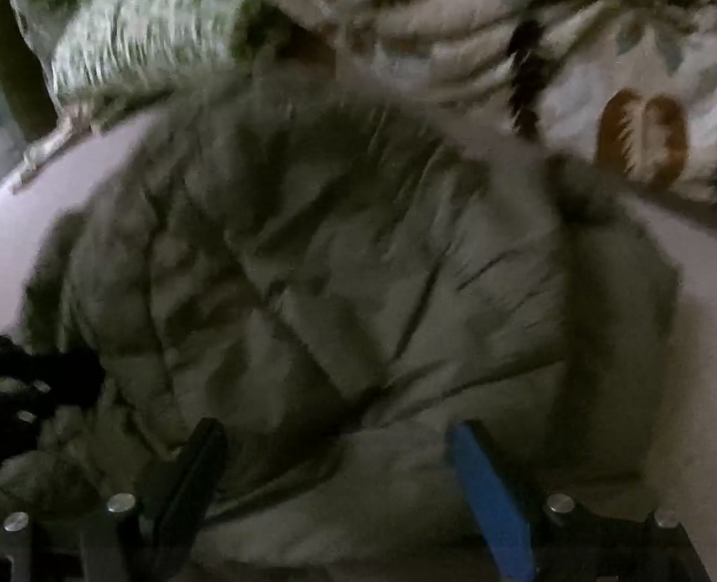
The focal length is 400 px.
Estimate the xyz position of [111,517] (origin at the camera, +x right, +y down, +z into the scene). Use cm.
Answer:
(-5.1, 4.6, 5.9)

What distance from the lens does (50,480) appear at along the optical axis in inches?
6.37

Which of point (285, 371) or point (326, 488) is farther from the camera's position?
point (285, 371)

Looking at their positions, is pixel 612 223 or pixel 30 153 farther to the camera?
pixel 30 153

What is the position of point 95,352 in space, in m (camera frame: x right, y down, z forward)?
(-0.143, 0.032, 0.179)

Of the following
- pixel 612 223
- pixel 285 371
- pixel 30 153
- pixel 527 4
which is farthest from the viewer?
pixel 30 153

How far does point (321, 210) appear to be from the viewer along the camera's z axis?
0.593ft

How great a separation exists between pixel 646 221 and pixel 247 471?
1.422ft

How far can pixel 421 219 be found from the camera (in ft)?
0.615

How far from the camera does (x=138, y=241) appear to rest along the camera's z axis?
6.53 inches

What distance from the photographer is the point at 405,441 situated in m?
0.141

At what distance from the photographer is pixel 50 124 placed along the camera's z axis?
76.6 centimetres

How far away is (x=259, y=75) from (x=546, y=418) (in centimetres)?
20.8

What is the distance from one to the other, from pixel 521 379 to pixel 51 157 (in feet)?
2.376

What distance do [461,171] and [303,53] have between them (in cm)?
35.9

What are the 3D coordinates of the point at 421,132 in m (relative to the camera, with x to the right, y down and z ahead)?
(0.034, -0.084, 0.196)

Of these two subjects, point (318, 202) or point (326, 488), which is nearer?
point (326, 488)

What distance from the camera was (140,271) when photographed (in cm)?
16.7

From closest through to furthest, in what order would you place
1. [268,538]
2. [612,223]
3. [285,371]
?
1. [268,538]
2. [285,371]
3. [612,223]

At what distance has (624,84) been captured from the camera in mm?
307

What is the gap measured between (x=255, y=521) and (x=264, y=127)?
0.167 metres

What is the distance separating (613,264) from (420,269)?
0.124 metres

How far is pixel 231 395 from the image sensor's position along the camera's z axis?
149mm
